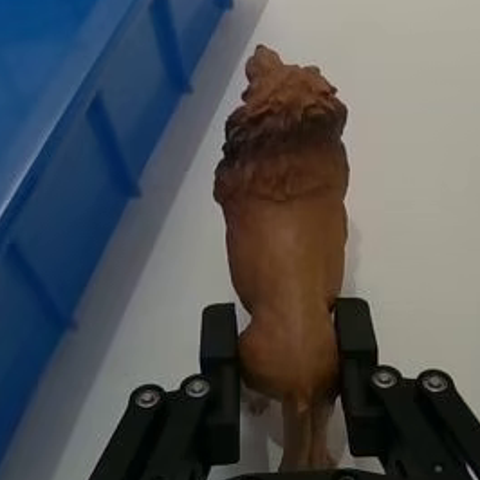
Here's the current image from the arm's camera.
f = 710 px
Question: the depth at the brown doll? Answer in a sentence.
Answer: The image puts the brown doll at a depth of 16.9 cm.

Question: Can the hand, opened 5 cm, get around the brown doll? Return a boolean.
Answer: true

Question: Please tell me how long the brown doll is. Answer in a sentence.
Answer: In the real world, the longest dimension of the brown doll is about 7.9 cm.

